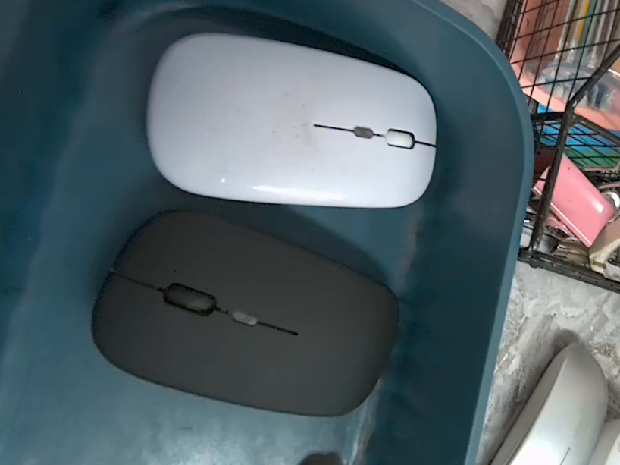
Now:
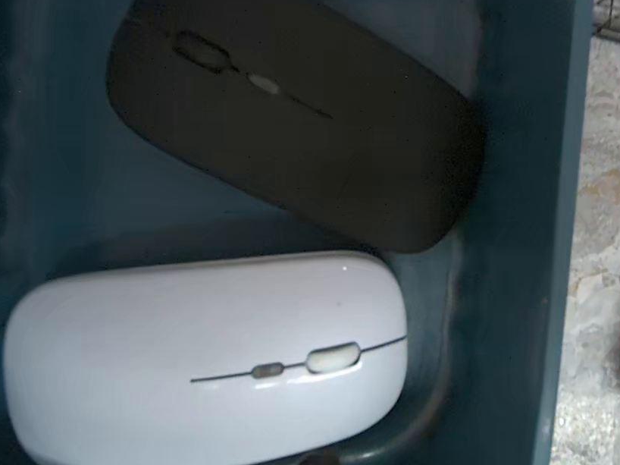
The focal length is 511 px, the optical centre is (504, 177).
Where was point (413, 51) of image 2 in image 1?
[359, 257]
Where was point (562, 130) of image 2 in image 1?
[481, 363]
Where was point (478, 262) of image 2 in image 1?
[388, 428]
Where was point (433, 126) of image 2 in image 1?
[374, 327]
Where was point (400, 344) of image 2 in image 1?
out of view
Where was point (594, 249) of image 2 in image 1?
hidden
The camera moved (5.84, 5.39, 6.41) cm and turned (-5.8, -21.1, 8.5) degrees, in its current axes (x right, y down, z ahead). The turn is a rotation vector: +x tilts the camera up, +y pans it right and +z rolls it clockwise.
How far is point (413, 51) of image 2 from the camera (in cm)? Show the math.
Same point in image 1: (359, 257)
Lens distortion: small, but non-square pixels can throw off triangulation
Depth ≈ 18.0 cm
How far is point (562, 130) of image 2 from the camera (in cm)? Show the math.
Same point in image 1: (481, 363)
Lens distortion: small, but non-square pixels can throw off triangulation
Depth ≈ 13.0 cm
